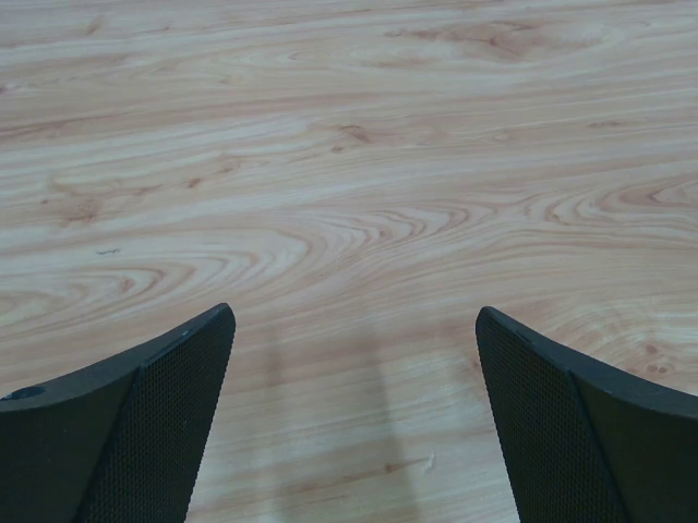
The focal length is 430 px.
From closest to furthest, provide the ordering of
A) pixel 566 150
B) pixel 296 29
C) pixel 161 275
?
1. pixel 161 275
2. pixel 566 150
3. pixel 296 29

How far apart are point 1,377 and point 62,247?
0.076 metres

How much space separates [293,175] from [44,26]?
0.269 m

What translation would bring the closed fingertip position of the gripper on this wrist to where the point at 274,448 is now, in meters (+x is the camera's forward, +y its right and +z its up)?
(0.047, -0.037, -0.065)

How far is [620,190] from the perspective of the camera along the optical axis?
27.8 cm

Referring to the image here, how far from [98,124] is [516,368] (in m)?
0.315

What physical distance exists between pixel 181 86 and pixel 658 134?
35.2 centimetres

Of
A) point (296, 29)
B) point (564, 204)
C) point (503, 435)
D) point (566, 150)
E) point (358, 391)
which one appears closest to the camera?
point (503, 435)

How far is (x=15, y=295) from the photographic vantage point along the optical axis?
0.754 feet

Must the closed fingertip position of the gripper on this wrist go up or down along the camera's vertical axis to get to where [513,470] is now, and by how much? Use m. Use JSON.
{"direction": "down", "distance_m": 0.036}

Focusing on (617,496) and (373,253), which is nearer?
(617,496)

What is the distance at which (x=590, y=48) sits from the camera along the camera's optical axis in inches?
13.92

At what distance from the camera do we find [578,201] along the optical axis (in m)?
0.272

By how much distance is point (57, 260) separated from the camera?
0.790 ft

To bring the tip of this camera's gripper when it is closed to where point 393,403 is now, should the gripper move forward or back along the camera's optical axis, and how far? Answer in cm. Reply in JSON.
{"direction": "forward", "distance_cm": 5.8}

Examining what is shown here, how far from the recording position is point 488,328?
0.139m

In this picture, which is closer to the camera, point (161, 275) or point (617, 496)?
point (617, 496)

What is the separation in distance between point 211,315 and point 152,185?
0.561 feet

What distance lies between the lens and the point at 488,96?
12.60 inches

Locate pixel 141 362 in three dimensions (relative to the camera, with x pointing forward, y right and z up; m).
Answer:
(0.096, -0.049, -0.022)

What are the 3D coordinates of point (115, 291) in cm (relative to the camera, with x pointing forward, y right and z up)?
(23.3, -13.3, -1.5)

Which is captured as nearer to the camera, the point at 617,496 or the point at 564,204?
the point at 617,496

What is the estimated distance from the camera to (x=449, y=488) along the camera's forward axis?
0.189 meters

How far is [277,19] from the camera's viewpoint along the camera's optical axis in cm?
36.2

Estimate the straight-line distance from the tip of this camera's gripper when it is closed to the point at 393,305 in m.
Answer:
0.087

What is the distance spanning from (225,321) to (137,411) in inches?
2.22

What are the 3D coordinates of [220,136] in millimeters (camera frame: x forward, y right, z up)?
(292, -93, 88)
